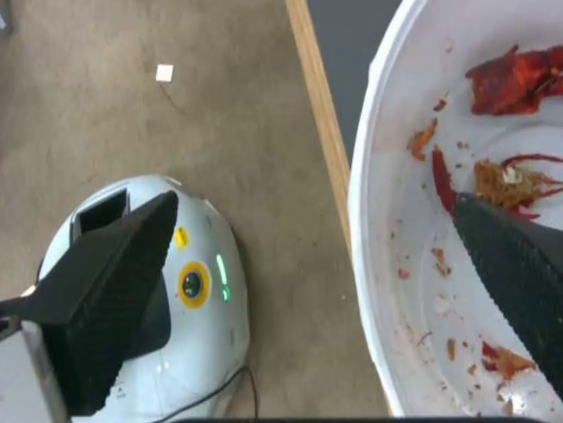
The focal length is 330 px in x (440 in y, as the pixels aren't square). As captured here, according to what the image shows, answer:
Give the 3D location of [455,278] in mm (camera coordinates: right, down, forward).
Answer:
(113, 33, 211)

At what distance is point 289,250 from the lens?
1.044 meters

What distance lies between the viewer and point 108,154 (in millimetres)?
1203

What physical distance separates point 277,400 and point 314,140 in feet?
2.028

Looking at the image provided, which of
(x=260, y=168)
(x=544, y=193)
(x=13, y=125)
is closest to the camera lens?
(x=544, y=193)

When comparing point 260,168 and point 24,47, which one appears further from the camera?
point 24,47

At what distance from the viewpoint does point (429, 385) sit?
0.204 meters

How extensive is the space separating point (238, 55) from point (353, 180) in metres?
1.071

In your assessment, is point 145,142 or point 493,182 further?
point 145,142

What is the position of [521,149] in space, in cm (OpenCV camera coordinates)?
(15.4, -3.0, 20.6)

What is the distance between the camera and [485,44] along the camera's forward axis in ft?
0.622

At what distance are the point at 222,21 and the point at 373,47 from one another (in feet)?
3.398

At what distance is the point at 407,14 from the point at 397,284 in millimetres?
130

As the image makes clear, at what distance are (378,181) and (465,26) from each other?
0.081 metres

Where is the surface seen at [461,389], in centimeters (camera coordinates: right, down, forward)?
(11.3, 8.3, 20.4)

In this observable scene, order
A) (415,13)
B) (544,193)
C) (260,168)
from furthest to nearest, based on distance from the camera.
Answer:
(260,168) → (544,193) → (415,13)

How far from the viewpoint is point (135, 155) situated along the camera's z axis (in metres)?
1.180

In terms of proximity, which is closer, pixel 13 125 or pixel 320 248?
pixel 320 248

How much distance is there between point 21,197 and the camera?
1.272 metres

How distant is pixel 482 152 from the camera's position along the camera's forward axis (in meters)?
0.212

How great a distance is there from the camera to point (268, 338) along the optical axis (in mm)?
1039

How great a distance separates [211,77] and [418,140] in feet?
3.372

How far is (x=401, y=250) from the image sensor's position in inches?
8.70
